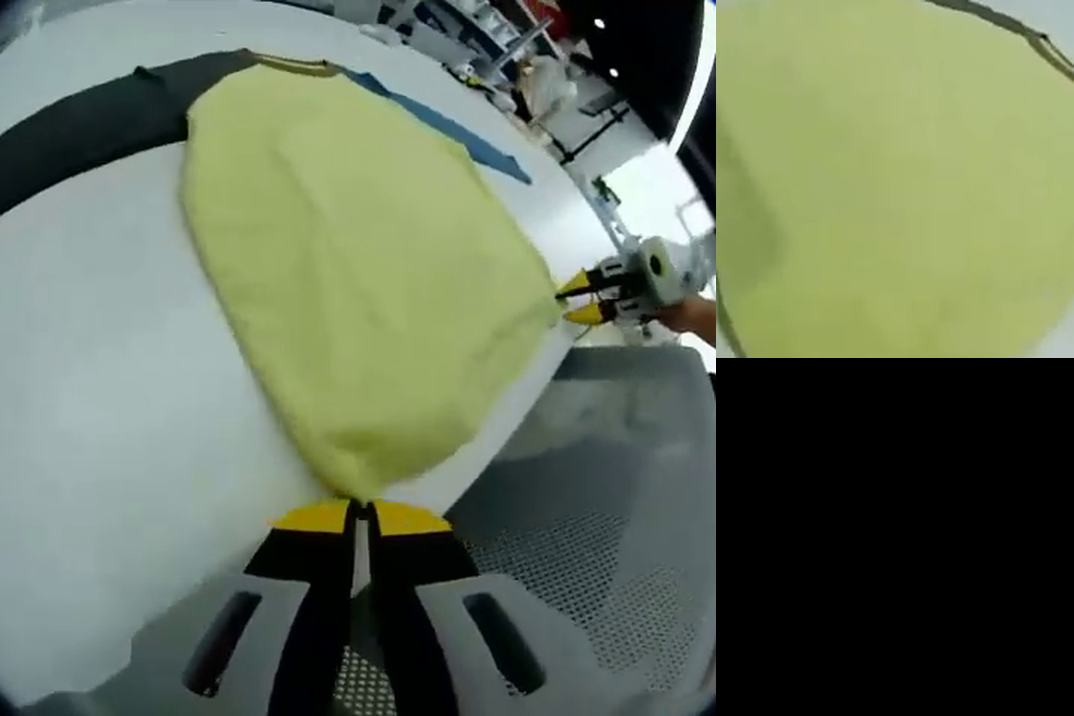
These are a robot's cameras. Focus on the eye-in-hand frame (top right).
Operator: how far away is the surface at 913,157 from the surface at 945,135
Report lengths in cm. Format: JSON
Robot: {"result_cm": 3.4}
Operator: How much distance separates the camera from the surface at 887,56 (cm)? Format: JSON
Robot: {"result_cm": 28.4}
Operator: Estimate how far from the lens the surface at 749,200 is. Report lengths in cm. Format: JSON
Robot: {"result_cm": 16.1}
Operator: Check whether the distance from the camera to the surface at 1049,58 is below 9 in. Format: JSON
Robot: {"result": false}
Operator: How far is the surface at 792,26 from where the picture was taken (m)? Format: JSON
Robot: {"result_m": 0.292}
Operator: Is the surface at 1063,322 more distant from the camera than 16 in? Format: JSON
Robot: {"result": false}
